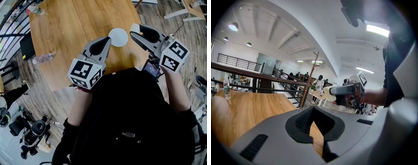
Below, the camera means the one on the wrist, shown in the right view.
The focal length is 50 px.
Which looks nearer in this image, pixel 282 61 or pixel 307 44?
pixel 307 44

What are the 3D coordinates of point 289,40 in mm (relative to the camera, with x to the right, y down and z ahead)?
(-1758, -3109, 2671)

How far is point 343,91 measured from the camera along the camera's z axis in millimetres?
151

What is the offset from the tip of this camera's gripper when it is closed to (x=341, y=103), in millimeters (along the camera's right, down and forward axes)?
(121, 45, 88)

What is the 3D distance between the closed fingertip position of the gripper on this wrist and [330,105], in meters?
3.233

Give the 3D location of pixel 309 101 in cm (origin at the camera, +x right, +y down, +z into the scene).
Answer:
(-24.6, 104.2, 262.3)

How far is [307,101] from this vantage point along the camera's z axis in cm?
249.0

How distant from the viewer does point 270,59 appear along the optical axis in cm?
362.5

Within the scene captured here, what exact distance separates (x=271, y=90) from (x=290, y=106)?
1.594 feet

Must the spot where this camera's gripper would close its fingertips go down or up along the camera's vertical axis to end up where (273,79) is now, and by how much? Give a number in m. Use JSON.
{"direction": "up", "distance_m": 0.108}

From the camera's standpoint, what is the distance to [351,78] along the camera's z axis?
0.195 m

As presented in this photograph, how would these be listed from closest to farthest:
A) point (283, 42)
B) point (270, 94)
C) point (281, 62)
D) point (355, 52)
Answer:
point (270, 94) → point (355, 52) → point (283, 42) → point (281, 62)

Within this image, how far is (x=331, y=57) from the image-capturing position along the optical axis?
5.887ft

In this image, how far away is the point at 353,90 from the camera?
5.94 inches

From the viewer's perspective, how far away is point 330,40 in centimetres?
141.3

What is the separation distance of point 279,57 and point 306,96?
5214 millimetres

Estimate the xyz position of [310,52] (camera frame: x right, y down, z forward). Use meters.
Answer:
(-0.257, -2.457, 3.681)

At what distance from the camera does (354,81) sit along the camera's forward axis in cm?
17.1

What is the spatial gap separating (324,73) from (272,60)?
5.424m

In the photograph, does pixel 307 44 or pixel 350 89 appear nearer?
pixel 350 89

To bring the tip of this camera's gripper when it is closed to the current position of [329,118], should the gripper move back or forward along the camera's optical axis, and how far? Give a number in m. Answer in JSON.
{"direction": "back", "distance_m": 0.046}

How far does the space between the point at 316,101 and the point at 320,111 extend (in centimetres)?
280.0

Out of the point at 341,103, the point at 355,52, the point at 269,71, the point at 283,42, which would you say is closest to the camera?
the point at 341,103

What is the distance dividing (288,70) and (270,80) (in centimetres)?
522.8

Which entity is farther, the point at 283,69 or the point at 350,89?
the point at 283,69

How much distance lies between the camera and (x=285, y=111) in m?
0.443

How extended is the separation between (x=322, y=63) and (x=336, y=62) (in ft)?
7.065
